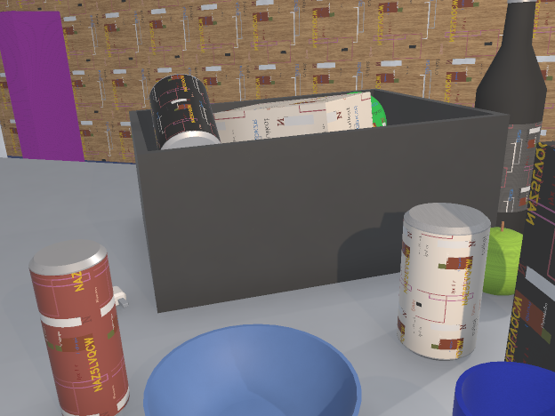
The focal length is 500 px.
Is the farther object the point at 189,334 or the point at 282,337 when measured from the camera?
the point at 189,334

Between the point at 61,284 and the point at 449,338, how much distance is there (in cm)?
30.7

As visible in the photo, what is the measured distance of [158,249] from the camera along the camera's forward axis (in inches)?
19.39

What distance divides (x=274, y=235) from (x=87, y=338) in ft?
0.774

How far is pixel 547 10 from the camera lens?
8.281 feet

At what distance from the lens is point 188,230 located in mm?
496

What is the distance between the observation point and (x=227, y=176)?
490 mm

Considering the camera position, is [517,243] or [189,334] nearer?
[189,334]

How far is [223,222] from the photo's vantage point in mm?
505

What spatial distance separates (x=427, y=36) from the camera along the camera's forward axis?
8.948 feet

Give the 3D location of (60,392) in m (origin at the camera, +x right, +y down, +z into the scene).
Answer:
(-0.159, 0.136, 0.355)

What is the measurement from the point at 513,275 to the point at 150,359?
35.3 centimetres

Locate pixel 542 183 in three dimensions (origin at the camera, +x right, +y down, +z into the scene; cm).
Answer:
(16.9, -1.6, 33.7)

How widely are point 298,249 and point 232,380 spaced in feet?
0.592

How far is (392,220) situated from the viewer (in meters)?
0.565

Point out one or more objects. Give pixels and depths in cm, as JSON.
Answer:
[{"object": "can", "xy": [442, 279], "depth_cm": 40.7}]

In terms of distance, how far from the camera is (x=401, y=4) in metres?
2.716

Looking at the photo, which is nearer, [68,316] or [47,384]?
[68,316]
